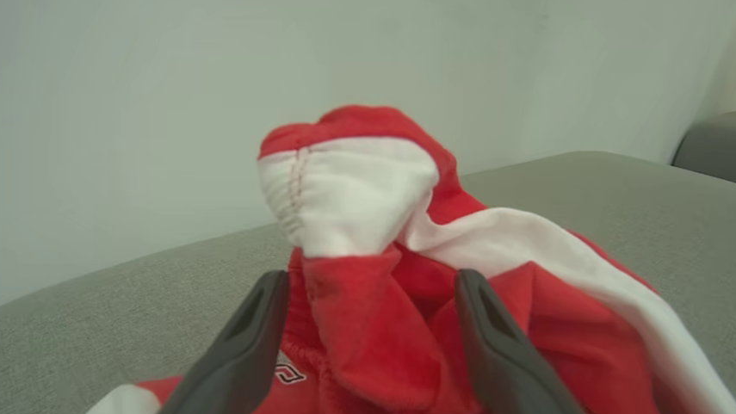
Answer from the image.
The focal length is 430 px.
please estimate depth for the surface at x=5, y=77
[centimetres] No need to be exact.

32 cm or so.

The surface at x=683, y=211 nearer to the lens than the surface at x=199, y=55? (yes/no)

No.

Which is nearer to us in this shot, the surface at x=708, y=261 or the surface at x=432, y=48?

It looks like the surface at x=708, y=261 is nearer.

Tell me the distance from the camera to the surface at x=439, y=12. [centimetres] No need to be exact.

Approximately 55 cm.

